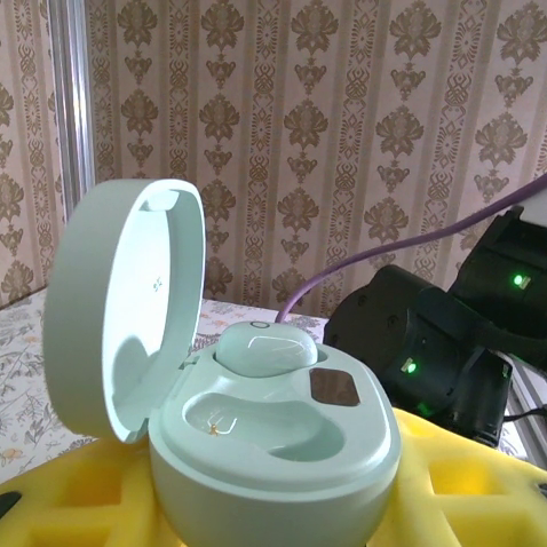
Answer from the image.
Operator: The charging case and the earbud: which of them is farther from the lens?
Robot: The earbud.
